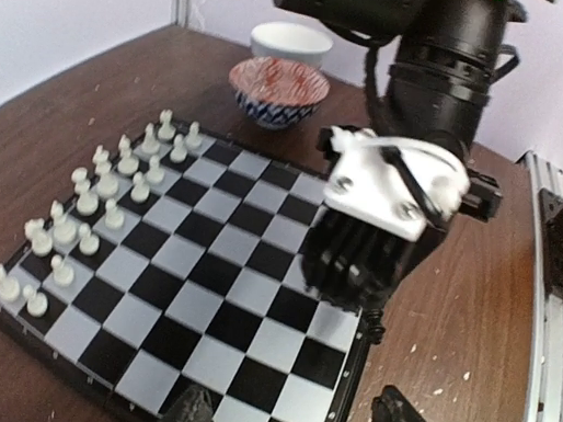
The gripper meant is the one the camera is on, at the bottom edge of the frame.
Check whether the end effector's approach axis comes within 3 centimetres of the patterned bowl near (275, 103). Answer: Nope.
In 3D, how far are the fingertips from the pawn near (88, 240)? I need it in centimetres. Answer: 23
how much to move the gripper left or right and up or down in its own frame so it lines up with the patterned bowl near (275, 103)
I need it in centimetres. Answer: left by 2, up by 4
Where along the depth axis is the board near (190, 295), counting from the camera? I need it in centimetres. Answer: 25
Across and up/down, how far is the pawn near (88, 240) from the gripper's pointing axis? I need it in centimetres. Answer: left by 16, down by 4
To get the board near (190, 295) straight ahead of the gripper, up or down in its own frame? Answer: down
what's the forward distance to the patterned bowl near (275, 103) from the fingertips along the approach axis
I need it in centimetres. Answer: 32
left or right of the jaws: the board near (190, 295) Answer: left
